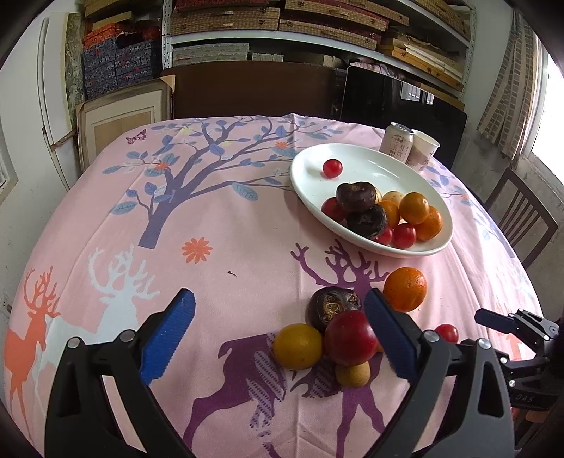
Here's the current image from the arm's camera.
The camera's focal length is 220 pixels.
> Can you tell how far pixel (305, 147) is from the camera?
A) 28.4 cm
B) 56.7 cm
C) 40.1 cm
C)
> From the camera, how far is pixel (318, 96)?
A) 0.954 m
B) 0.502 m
A)
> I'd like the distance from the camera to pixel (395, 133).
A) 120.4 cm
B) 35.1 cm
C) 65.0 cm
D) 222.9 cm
B)
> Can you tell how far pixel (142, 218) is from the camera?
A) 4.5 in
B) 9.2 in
B)
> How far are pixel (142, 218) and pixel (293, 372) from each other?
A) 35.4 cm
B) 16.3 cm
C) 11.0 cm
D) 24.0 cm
D)
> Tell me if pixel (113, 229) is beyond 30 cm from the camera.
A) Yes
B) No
B)
